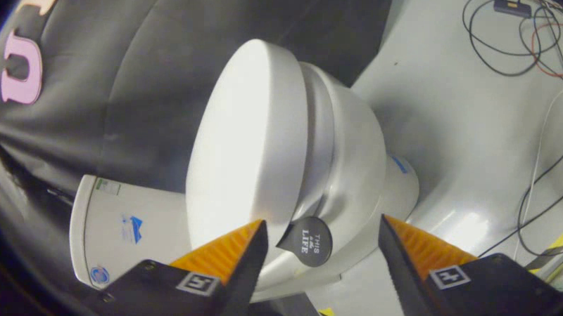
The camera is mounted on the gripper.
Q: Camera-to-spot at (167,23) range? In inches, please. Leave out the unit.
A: 17.9
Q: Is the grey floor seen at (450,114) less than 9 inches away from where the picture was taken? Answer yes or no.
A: No
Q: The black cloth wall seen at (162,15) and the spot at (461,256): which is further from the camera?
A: black cloth wall seen at (162,15)
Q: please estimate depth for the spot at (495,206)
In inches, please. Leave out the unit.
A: 12.7
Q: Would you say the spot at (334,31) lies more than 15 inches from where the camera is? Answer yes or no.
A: Yes
